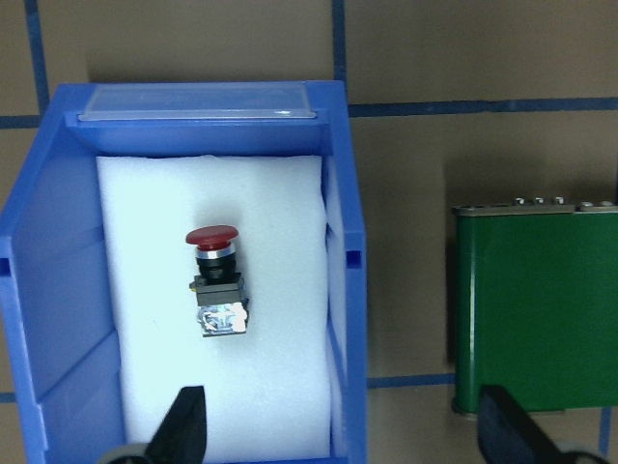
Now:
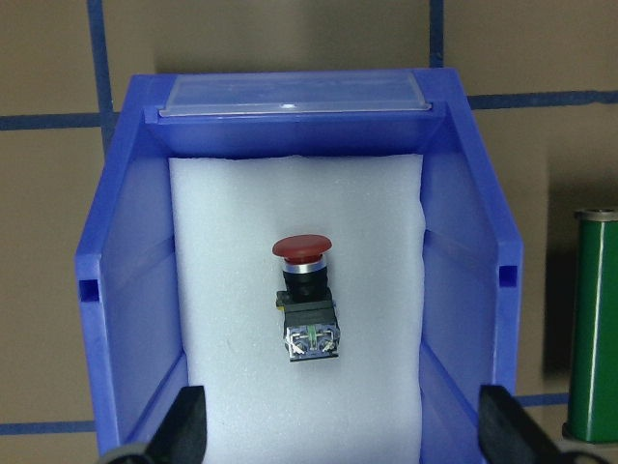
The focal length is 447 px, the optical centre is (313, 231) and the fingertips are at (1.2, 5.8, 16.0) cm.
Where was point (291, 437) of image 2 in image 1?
[213, 407]
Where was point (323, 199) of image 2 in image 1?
[235, 194]
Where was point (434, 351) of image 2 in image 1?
[334, 329]
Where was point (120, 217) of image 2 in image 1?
[35, 206]
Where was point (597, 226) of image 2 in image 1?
[469, 221]
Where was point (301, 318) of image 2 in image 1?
[211, 298]
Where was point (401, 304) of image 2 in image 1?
[307, 288]
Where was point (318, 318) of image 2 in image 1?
[226, 298]
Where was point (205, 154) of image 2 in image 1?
[127, 153]
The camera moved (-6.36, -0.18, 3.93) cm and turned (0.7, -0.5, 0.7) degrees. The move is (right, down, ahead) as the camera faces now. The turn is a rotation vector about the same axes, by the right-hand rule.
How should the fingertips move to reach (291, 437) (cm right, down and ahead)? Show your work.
Match in image 1: (213, 407)
Lens distortion: small
With the camera's turn undone = (213, 407) rotated by (-0.7, 0.5, -0.7) degrees = (219, 414)
Shift in x = 219 - 291 = -72 px
Pixels from centre = 219 - 313 = -94 px
Depth = (focal length * move right - pixels from centre * move ahead) / shift = (447 * (-6.36) - (-94) * 3.93) / (-72) = (-2842.92 - (-369.42)) / (-72) = -2473.5 / (-72) = 34.4 cm
Right of the camera = (x - centre x) * depth / focal length = (291 - 313) * 34.4 / 447 = -1.7 cm
Down from the camera = (y - centre y) * depth / focal length = (437 - 231) * 34.4 / 447 = 15.9 cm
Offset = (right, down, depth) - fingertips = (-1.7, 15.9, 34.4) - (1.2, 5.8, 16.0) = (-2.9, 10.1, 18.4) cm
Is that point where the fingertips would close? no
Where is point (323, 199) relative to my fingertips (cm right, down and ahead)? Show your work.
Match in image 1: (235, 194)
Lens distortion: small
With the camera's turn undone = (235, 194) rotated by (-0.7, 0.5, -0.7) degrees = (239, 200)
Shift in x = 239 - 323 = -84 px
Pixels from centre = 239 - 313 = -74 px
Depth = (focal length * move right - pixels from centre * move ahead) / shift = (447 * (-6.36) - (-74) * 3.93) / (-84) = (-2842.92 - (-290.82)) / (-84) = -2552.1 / (-84) = 30.4 cm
Right of the camera = (x - centre x) * depth / focal length = (323 - 313) * 30.4 / 447 = 0.7 cm
Down from the camera = (y - centre y) * depth / focal length = (199 - 231) * 30.4 / 447 = -2.2 cm
Offset = (right, down, depth) - fingertips = (0.7, -2.2, 30.4) - (1.2, 5.8, 16.0) = (-0.5, -8.0, 14.4) cm
Is that point where the fingertips would close? no
